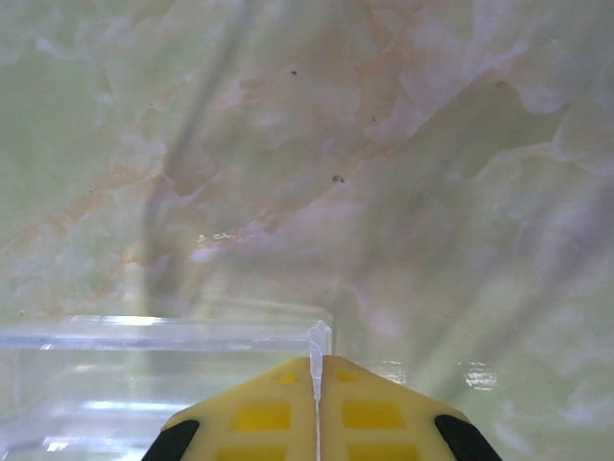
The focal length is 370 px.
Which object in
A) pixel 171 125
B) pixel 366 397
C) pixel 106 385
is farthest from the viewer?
pixel 106 385

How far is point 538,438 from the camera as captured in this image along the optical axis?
135 millimetres

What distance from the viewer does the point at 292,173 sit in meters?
0.140

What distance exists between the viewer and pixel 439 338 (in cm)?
13.8

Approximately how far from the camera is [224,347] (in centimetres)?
15.4

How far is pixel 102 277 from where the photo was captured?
6.41 inches

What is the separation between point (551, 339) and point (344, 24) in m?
0.132

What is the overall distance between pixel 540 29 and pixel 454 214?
0.212 ft

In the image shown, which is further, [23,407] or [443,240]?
[23,407]

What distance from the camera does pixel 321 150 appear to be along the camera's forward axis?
0.450 feet

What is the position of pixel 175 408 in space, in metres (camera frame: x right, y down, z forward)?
(-0.059, 0.078, 0.162)

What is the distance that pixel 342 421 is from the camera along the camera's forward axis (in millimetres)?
65

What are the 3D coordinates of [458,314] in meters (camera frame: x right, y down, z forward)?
(0.054, 0.030, 0.135)

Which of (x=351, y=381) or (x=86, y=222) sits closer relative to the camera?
(x=351, y=381)

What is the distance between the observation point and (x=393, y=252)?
137 mm

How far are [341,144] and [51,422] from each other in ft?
0.610

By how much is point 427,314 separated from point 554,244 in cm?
4.9
